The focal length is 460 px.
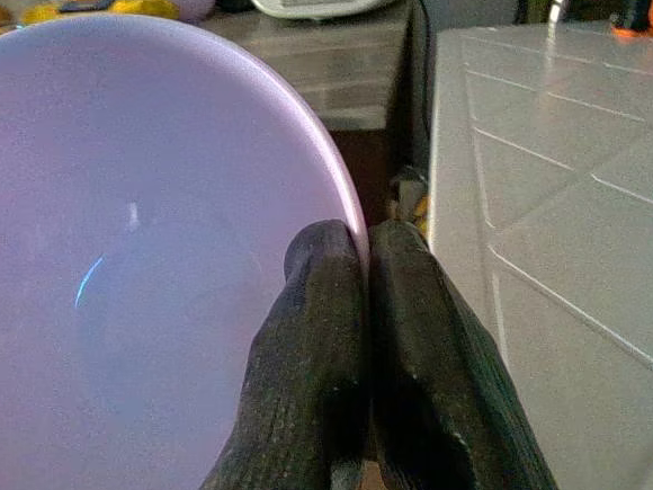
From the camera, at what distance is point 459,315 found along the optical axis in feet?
0.219

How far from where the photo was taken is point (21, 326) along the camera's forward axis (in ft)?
0.456

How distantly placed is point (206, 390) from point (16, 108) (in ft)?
0.304

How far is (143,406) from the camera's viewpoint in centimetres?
13.4

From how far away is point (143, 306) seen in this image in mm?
138

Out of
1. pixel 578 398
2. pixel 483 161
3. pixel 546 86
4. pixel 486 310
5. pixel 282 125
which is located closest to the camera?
pixel 282 125

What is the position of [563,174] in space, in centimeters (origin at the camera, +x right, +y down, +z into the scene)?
(16.7, -5.0, 32.2)

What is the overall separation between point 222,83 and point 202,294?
0.196ft

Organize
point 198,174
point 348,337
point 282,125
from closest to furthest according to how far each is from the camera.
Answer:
point 348,337 < point 282,125 < point 198,174

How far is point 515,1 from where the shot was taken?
91.6 centimetres

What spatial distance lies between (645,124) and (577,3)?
38.9 centimetres

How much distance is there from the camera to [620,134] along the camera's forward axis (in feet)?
1.201

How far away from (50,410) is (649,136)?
421mm

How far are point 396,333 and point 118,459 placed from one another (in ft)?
0.349

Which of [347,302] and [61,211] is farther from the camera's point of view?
[61,211]

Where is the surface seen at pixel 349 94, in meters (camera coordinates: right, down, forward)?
(0.026, -0.174, 0.522)

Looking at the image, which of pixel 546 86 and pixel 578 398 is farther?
pixel 546 86

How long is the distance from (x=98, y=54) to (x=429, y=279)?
0.327ft

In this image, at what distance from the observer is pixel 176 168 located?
13.1cm

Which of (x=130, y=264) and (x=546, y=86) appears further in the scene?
(x=546, y=86)

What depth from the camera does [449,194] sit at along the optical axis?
0.317 meters

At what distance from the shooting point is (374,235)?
0.088 meters

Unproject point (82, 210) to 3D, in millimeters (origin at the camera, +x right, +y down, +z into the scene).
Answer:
(-74, -11, 139)
